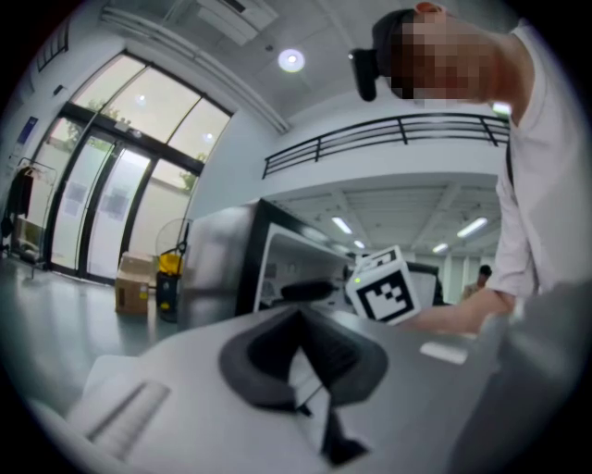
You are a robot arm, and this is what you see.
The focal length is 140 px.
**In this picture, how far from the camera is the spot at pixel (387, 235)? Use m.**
4.10

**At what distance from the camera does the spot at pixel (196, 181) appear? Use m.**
2.41

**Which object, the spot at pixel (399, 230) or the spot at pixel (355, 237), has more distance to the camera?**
spot at pixel (355, 237)

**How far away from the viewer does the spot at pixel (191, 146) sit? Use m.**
2.19

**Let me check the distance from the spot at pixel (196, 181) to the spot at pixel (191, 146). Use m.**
0.78

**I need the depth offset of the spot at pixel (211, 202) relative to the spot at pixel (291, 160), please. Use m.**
-0.40

